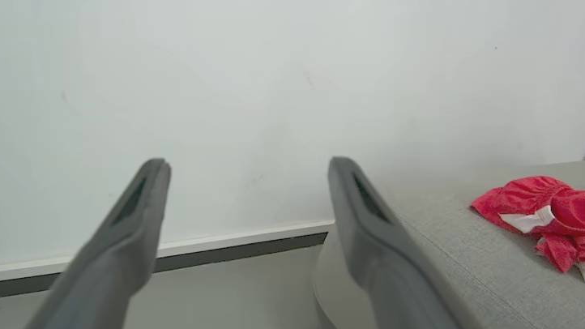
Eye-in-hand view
**Question:** At what distance from the camera does the spot at pixel (516, 66) appear, in mm? Just the number.
**Answer:** 1090

**Question:** Please report the distance between the lens and the spot at pixel (191, 168). [mm] Just the number.
**Answer:** 723

**Question:** How far is the spot at pixel (562, 44) located from the spot at pixel (191, 168), in mm? Just the number.
**Answer:** 1078

**Question:** Estimate the camera's range to the spot at pixel (57, 15). [mm] Just the number.
**Answer:** 485

**Question:** camera distance: the spot at pixel (555, 266) less than the spot at pixel (562, 44)?
**Answer:** yes

